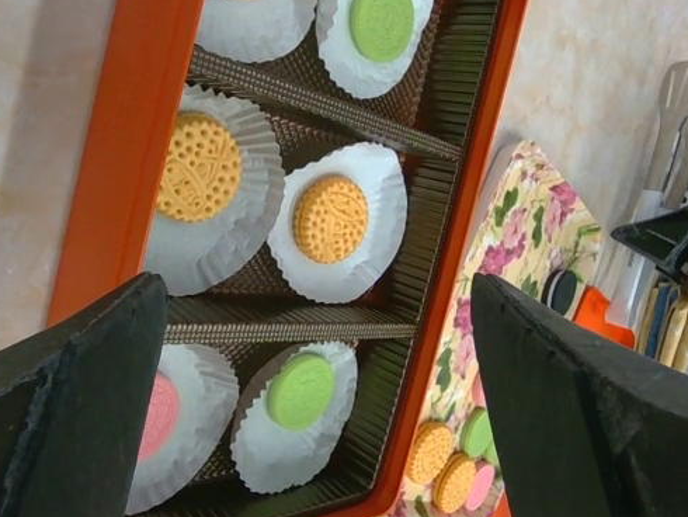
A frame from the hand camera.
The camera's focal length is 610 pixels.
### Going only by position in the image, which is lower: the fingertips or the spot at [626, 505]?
the spot at [626, 505]

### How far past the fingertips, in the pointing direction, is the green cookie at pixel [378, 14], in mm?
207

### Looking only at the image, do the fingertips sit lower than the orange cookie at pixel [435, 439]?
no

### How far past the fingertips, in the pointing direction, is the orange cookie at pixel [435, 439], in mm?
79

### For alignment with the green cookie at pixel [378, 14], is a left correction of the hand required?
no

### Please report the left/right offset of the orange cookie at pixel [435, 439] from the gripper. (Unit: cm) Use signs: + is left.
-9

